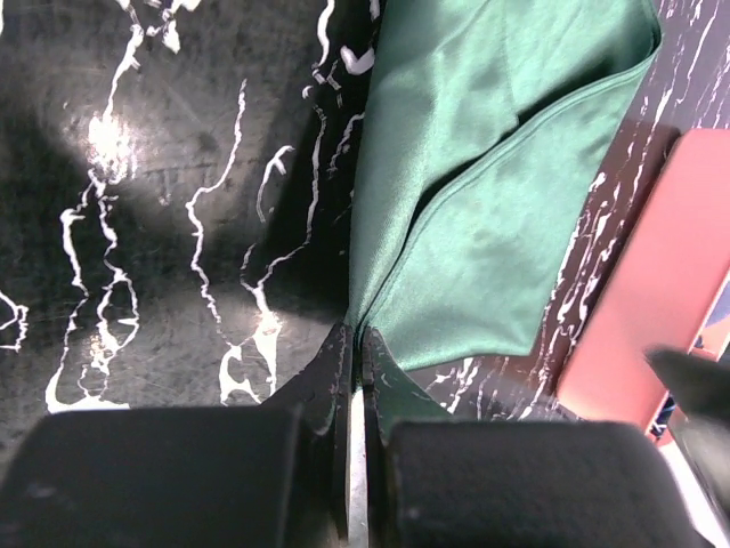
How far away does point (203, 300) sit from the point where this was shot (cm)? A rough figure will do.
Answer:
~15 cm.
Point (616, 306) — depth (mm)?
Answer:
~407 mm.
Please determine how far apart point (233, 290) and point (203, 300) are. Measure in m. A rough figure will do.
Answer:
~0.01 m.
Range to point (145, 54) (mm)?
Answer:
~117 mm.
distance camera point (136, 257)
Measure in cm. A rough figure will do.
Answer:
~13 cm.
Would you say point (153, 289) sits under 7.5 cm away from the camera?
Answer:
No.
